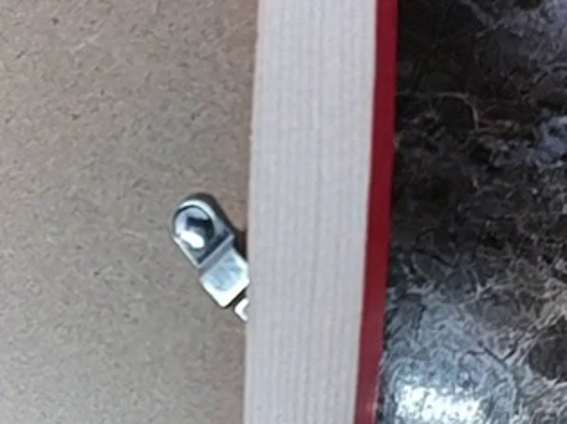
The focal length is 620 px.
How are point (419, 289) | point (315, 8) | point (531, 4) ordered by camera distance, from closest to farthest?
1. point (315, 8)
2. point (531, 4)
3. point (419, 289)

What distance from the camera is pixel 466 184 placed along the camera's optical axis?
0.142 meters

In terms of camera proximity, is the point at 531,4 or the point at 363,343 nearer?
the point at 363,343

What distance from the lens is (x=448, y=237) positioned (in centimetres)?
14.6

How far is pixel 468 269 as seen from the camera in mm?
146

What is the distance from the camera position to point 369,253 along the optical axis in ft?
0.238

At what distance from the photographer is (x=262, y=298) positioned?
0.245ft

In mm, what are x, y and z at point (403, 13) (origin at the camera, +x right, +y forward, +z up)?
(28, 138, 46)

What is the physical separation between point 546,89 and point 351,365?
93 millimetres

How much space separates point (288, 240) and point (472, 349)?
9.6cm

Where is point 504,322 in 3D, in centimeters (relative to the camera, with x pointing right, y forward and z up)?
(5.5, 14.6, -2.7)

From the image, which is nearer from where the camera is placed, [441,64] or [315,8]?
[315,8]

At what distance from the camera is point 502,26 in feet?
0.435

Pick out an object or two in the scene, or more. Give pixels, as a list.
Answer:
- metal turn clip (212, 246)

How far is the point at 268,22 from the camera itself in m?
0.070

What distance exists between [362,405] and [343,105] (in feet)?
0.124

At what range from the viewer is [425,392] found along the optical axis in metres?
0.155

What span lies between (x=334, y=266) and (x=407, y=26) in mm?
85
